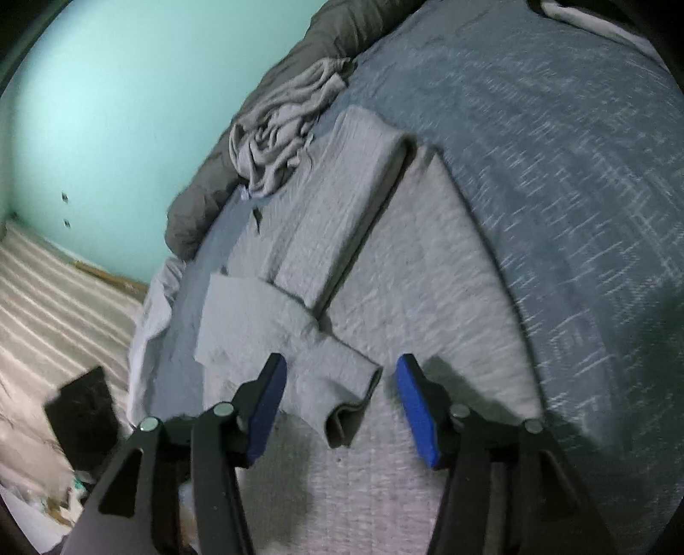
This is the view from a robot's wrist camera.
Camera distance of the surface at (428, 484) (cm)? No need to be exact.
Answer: about 9 centimeters
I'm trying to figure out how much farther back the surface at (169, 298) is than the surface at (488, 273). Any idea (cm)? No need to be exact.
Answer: about 113 centimeters
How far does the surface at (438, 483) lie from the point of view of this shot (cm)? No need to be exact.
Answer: about 9 centimeters
